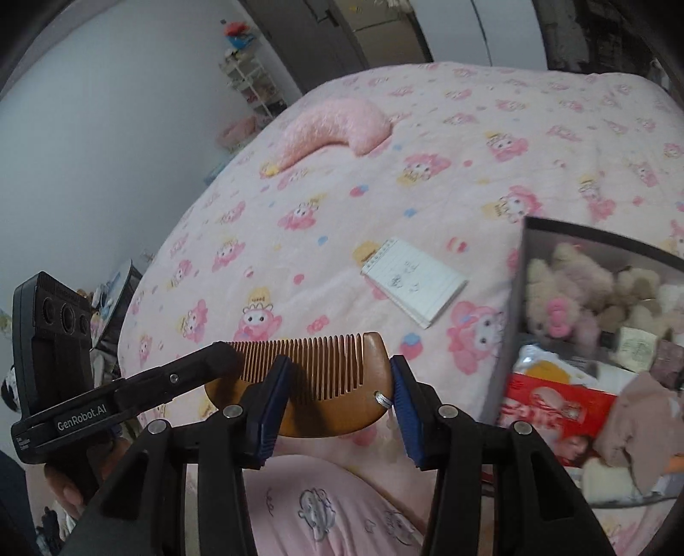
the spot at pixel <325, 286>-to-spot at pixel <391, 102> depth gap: 25 cm
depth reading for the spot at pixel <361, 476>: 22 cm
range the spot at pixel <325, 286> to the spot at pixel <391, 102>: 63 cm
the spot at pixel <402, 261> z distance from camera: 34 cm
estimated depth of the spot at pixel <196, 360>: 11 cm
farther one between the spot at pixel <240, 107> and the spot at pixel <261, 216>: the spot at pixel <240, 107>
